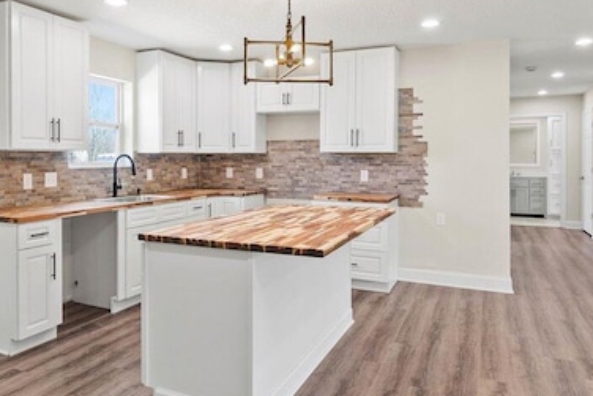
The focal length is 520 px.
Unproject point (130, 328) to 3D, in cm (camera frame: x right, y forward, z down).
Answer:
(-124, 376, 97)

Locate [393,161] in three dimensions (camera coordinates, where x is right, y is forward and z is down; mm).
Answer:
(988, 5604, -394)

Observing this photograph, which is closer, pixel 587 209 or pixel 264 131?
pixel 264 131

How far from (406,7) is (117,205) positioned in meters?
2.69

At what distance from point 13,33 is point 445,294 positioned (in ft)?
14.2

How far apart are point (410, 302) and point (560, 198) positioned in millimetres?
6504

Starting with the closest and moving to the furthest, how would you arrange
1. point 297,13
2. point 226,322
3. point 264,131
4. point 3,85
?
point 226,322 → point 3,85 → point 297,13 → point 264,131

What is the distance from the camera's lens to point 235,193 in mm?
5568

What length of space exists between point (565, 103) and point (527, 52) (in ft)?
15.6

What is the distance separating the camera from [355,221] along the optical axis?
9.94 ft

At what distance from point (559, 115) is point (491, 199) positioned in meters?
5.63

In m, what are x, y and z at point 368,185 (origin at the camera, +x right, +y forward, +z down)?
(0.75, 5.75, -0.15)

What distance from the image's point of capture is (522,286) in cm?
554

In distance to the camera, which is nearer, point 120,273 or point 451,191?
point 120,273

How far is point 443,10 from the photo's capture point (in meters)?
4.04

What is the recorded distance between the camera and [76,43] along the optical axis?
3.89 metres

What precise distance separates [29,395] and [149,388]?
2.08 feet

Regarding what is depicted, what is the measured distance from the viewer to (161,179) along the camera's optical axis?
5.62 m

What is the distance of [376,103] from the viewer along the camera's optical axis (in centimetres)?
531

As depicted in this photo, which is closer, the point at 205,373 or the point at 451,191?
the point at 205,373

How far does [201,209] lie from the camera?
517 centimetres

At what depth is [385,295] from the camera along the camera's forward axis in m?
5.00

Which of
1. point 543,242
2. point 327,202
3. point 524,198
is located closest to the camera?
point 327,202
